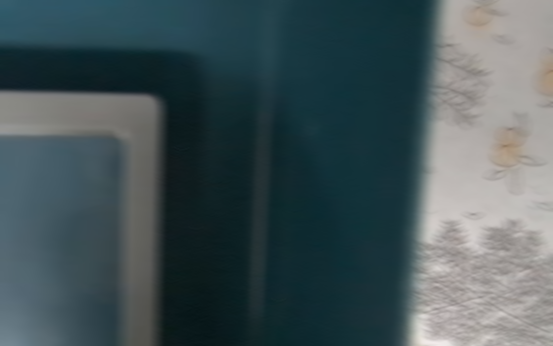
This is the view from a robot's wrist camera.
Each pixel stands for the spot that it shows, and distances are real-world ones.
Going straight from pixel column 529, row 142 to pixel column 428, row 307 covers 8.1 cm.
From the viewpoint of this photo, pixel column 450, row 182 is 22.8 cm away.
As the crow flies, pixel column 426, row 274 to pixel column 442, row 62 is 8.7 cm.
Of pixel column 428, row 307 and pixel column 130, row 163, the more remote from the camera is pixel column 428, row 307.
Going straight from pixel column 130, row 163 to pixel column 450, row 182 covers 17.1 cm.
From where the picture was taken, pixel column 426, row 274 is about 22.3 cm away.
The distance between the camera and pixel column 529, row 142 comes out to 24.2 cm.
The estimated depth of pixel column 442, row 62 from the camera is 23.1 cm.
